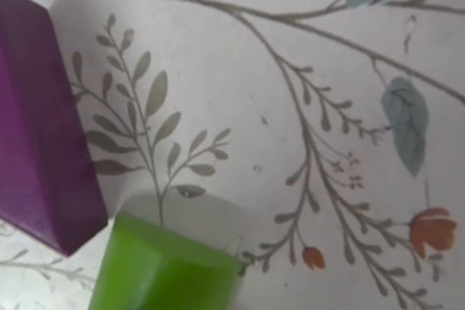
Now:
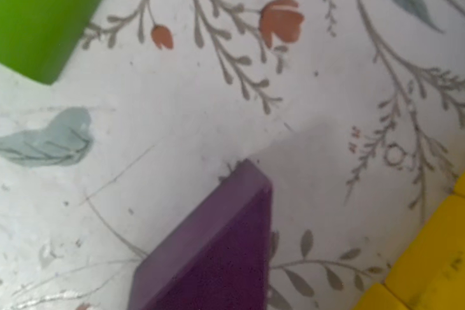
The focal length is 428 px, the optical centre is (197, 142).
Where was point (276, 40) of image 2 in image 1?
[429, 249]
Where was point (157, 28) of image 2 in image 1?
[307, 250]
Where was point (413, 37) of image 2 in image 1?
out of view
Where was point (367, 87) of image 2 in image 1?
out of view
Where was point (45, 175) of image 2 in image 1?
out of view
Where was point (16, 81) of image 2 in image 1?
out of view
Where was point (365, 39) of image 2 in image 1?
out of view
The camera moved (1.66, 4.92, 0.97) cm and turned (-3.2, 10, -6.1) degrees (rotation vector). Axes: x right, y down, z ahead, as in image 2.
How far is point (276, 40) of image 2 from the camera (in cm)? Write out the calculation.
Match in image 1: (429, 249)
Lens distortion: small, but non-square pixels can throw off triangulation
Depth ≈ 11.1 cm
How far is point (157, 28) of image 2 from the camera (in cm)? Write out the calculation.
Match in image 1: (307, 250)
Lens distortion: small, but non-square pixels can throw off triangulation
Depth ≈ 10.9 cm
